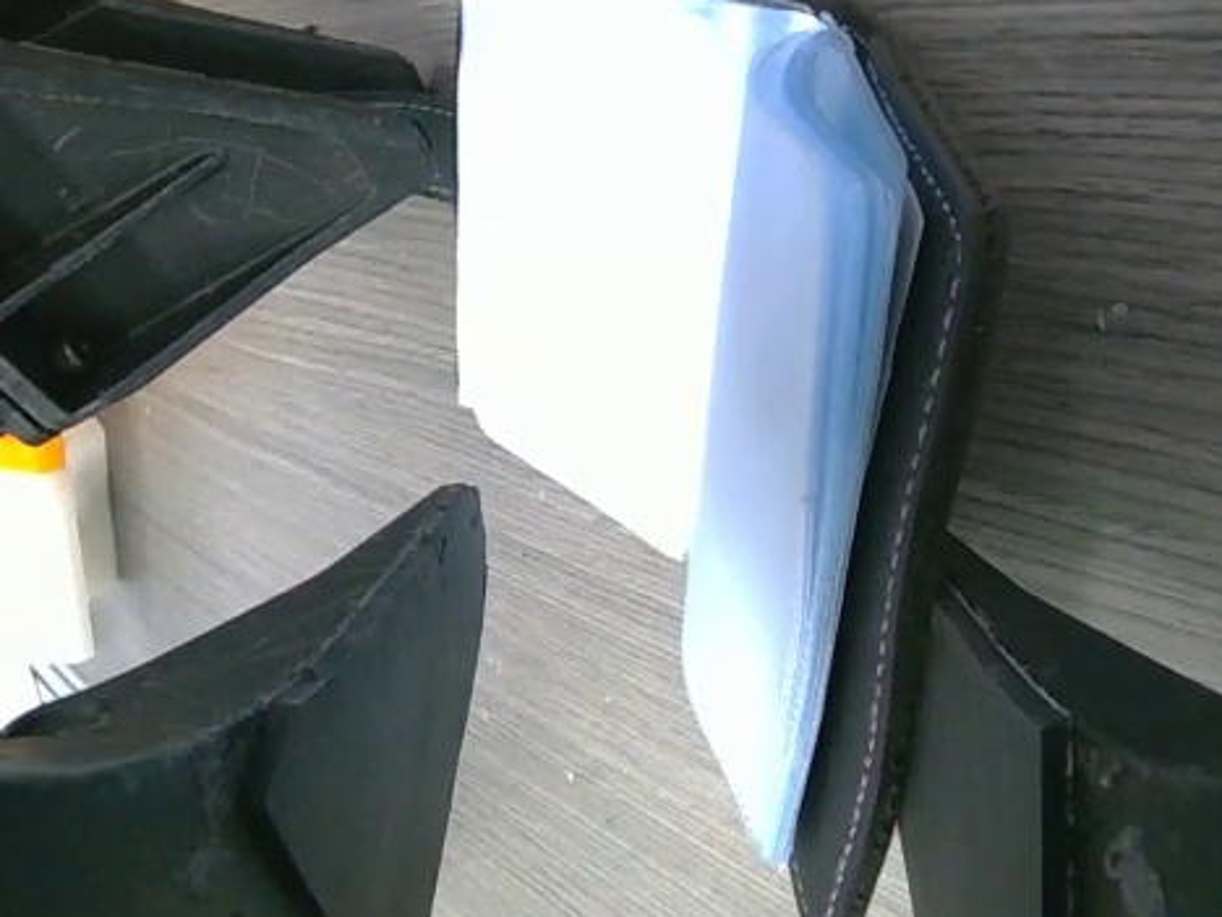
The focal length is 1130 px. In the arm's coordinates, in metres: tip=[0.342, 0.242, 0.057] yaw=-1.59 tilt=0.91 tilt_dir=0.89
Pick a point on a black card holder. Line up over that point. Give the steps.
Black card holder: at (862, 753)
Going straight down, the gripper lands at: (868, 429)
Offset right in the picture ≈ 0.038 m
Offset up in the picture ≈ -0.011 m
Picture right, in the arm's axes = (cos(yaw), sin(yaw)) = (cos(-1.59), sin(-1.59)) = (-0.019, -1.000)
Picture up, in the arm's axes = (-sin(yaw), cos(yaw)) = (1.000, -0.019)
Move = offset right × picture right + offset up × picture up = 0.038 × (-0.019, -1.000) + (-0.011) × (1.000, -0.019) = (-0.012, -0.038) m
Target = tip + move = (0.342, 0.242) + (-0.012, -0.038) = (0.330, 0.204) m
Length of the move = √((-0.012)² + (-0.038)²) = 0.040 m
Lined up before the move (within 0.02 m)? 0.040 ≥ 0.02, so no
